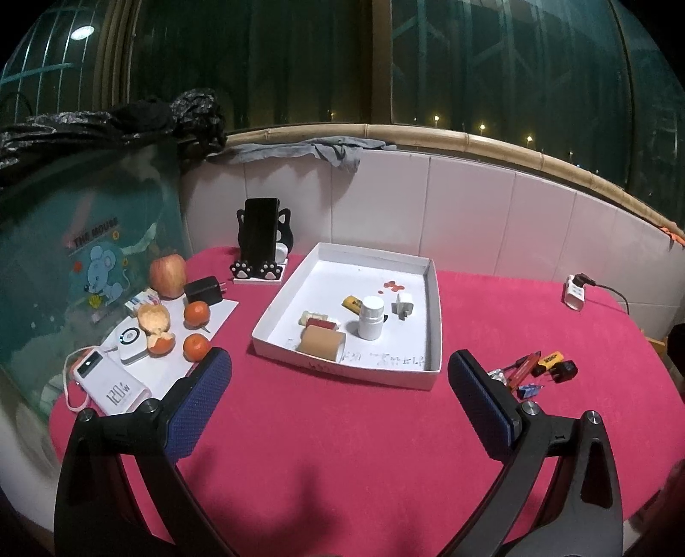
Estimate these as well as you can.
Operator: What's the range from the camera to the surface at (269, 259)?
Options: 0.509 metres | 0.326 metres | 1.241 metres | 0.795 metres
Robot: 0.509 metres
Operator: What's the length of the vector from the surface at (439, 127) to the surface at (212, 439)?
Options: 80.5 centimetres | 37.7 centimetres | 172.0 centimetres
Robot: 80.5 centimetres
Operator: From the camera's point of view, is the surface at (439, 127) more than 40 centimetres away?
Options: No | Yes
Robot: Yes
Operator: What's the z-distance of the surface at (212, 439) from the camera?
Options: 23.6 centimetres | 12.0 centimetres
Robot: 23.6 centimetres
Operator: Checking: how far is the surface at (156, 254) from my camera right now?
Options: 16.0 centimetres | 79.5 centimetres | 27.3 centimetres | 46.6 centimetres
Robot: 46.6 centimetres
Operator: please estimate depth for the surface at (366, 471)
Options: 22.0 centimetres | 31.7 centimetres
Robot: 22.0 centimetres
